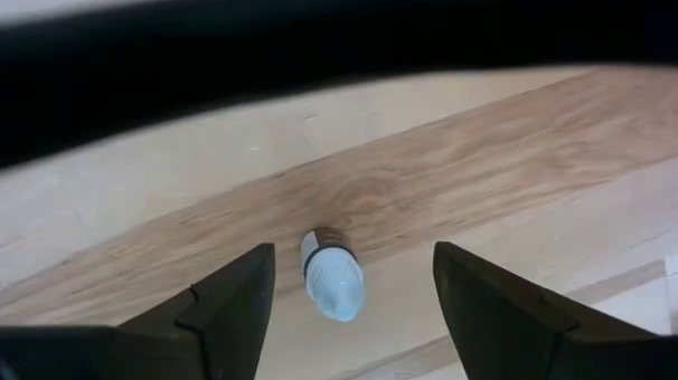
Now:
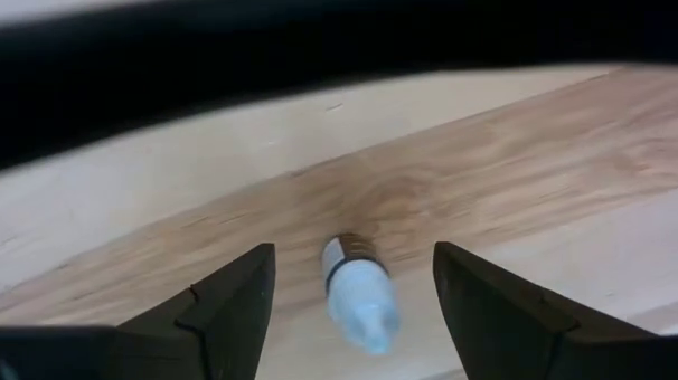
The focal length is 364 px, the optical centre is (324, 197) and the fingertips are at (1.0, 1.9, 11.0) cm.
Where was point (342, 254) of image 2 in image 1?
[316, 244]
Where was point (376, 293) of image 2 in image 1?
[346, 275]
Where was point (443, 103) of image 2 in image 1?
[403, 113]
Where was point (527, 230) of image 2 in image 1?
[477, 222]
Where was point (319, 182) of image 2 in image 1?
[297, 182]
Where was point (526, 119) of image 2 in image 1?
[472, 126]
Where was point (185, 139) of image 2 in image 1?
[177, 145]
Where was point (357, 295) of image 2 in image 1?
[329, 277]
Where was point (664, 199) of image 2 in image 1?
[587, 193]
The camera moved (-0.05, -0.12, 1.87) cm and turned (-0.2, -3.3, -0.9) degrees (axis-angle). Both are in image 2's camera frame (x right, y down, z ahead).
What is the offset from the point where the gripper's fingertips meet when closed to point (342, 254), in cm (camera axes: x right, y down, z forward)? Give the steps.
In image 1: (316, 244)
Lens distortion: small
With the camera's turn undone = (316, 244) rotated by (0.2, 3.3, 0.9) degrees = (336, 243)
Disparity in y = 243 - 254 = -11 px
Pixels from centre = 243 - 197 = 46 px
Depth = (focal length * move down - pixels from centre * move ahead) / disparity = (364 * (-0.12) - 46 * 1.87) / (-11) = (-43.68 - 86.02) / (-11) = -129.7 / (-11) = 11.8 cm
Right of the camera = (x - centre x) * depth / focal length = (342 - 324) * 11.8 / 364 = 0.6 cm
Down from the camera = (y - centre y) * depth / focal length = (254 - 197) * 11.8 / 364 = 1.8 cm
From the fingertips = (right, down, depth) - fingertips = (0.6, 1.8, 11.8) - (1.0, 1.9, 11.0) = (-0.4, -0.1, 0.8) cm
Between the fingers? maybe
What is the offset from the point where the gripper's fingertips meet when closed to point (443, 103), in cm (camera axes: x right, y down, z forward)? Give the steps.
In image 1: (403, 113)
Lens distortion: small, but the shift is too small to rely on once the turn is undone
Depth ~ 12.0 cm
Right of the camera = (x - centre x) * depth / focal length = (443 - 324) * 12.0 / 364 = 3.9 cm
Down from the camera = (y - centre y) * depth / focal length = (103 - 197) * 12.0 / 364 = -3.1 cm
From the fingertips = (right, down, depth) - fingertips = (3.9, -3.1, 12.0) - (1.0, 1.9, 11.0) = (2.9, -5.0, 1.0) cm
Between the fingers? no
